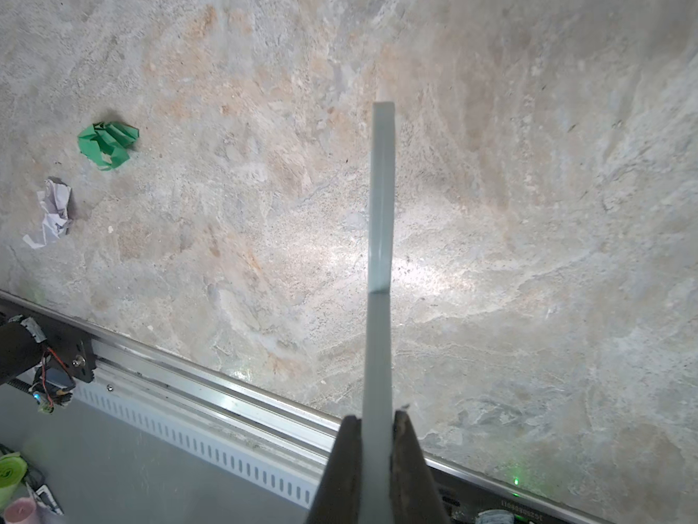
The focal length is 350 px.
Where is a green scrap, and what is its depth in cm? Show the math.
Position in the image: (103, 140)
Endpoints: (81, 132), (128, 153)
Span in the image = √((128 − 81)² + (153 − 132)²) = 51 px
Actual span ≈ 4.4 cm
Distance from the camera = focal length × actual span ÷ span in the image = 350 × 4.4 ÷ 51 = 30.2 cm
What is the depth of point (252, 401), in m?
0.38
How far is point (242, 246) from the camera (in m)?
0.32
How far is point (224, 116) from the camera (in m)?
0.29
